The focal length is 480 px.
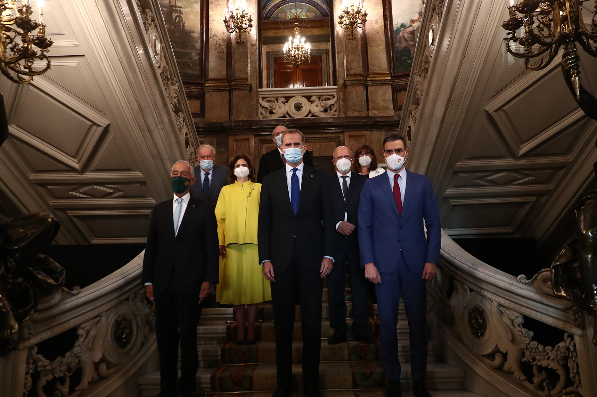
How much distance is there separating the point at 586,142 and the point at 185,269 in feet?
15.0

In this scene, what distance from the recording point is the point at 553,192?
231 inches

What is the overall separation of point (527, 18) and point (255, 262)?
2.63m

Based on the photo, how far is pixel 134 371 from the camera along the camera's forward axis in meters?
3.26

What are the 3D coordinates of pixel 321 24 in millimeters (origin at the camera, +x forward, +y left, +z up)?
(13562, -662, 4924)

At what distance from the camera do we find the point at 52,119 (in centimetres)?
539

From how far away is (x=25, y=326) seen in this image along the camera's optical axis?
2447 mm

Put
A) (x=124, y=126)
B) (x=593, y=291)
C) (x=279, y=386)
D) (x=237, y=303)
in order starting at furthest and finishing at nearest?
(x=124, y=126) > (x=237, y=303) > (x=279, y=386) > (x=593, y=291)

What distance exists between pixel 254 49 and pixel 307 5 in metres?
3.58

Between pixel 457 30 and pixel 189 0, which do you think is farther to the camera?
pixel 189 0

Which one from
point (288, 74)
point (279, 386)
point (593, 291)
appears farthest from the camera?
point (288, 74)

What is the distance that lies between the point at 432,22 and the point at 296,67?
20.6 feet

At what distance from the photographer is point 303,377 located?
9.68 ft

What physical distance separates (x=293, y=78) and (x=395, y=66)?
392 cm

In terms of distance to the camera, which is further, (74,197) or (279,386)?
(74,197)

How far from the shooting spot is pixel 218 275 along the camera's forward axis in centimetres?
322

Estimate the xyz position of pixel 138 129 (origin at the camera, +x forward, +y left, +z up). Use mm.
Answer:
(5441, 1832, 790)

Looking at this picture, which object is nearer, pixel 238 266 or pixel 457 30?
pixel 238 266

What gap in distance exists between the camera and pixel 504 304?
3.01 m

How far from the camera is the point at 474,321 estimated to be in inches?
129

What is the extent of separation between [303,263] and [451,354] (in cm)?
136

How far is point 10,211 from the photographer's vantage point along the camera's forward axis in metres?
5.92

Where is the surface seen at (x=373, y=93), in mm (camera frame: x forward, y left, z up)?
(10052, -1575, 2203)
